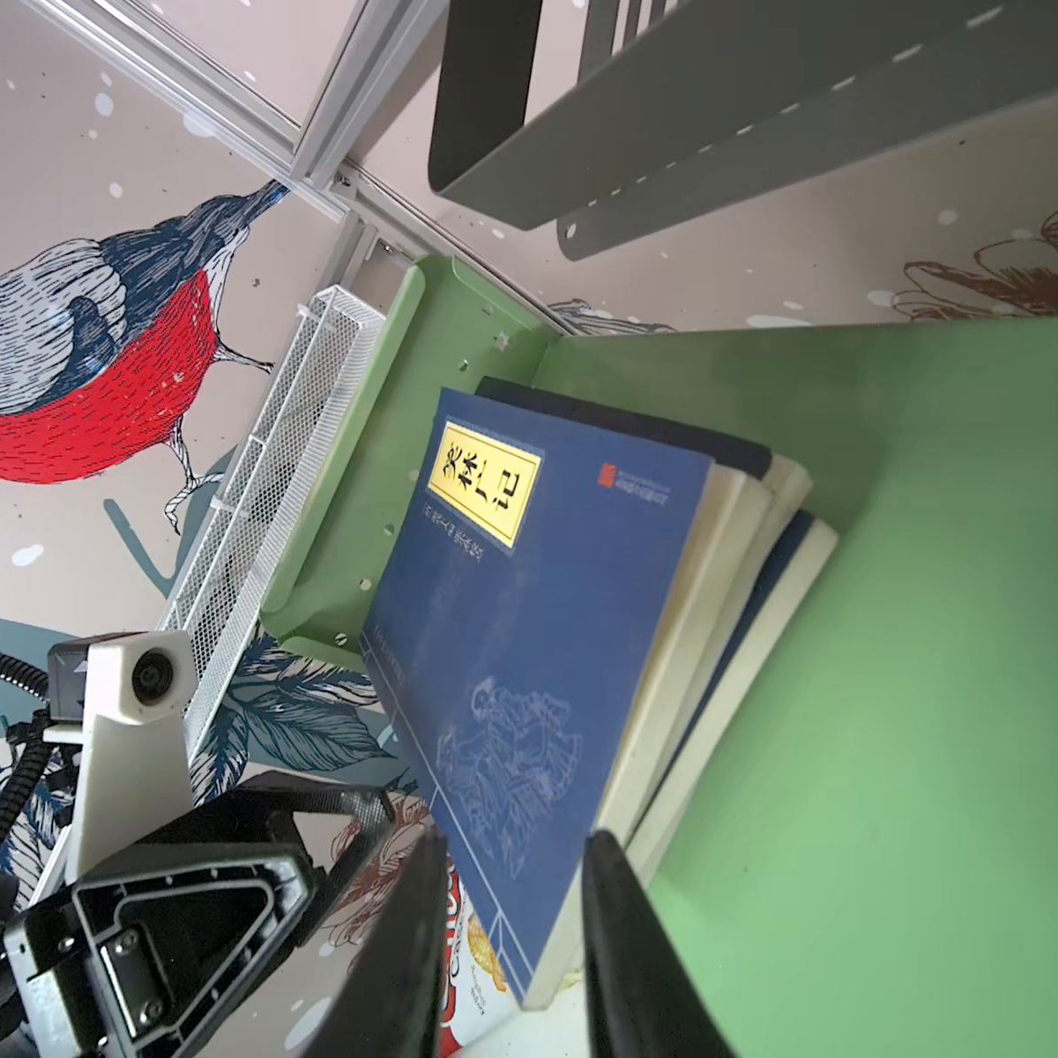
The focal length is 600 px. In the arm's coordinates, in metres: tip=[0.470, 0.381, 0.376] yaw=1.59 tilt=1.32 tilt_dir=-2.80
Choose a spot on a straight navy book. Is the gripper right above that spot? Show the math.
Straight navy book: pixel (508, 637)
Spot straight below the gripper: (795, 922)
Offset right in the picture ~ -0.047 m
Offset up in the picture ~ 0.072 m
Picture right, in the arm's axes = (cos(yaw), sin(yaw)) = (cos(1.59), sin(1.59)) = (-0.019, 1.000)
Picture up, in the arm's axes = (-sin(yaw), cos(yaw)) = (-1.000, -0.019)
Move = offset right * picture right + offset up * picture up = -0.047 * (-0.019, 1.000) + 0.072 * (-1.000, -0.019) = (-0.071, -0.048) m
Goal = tip + move = (0.470, 0.381) + (-0.071, -0.048) = (0.399, 0.333) m
Distance to move = sqrt((-0.071)**2 + (-0.048)**2) = 0.086 m
Lined up (within 0.02 m)? 0.086 >= 0.02, so no
